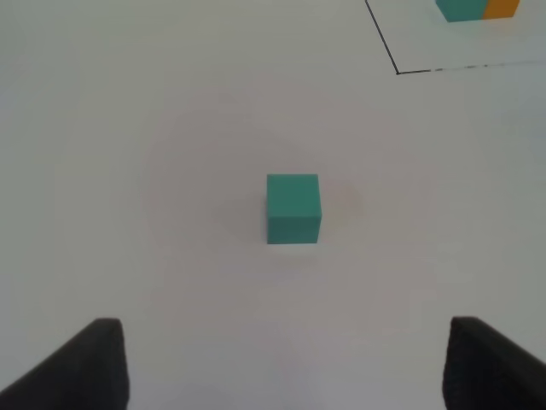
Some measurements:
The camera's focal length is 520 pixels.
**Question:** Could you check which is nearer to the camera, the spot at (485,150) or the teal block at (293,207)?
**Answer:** teal block at (293,207)

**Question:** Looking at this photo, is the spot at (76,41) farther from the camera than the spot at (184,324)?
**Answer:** yes

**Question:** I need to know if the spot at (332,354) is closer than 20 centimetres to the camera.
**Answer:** no

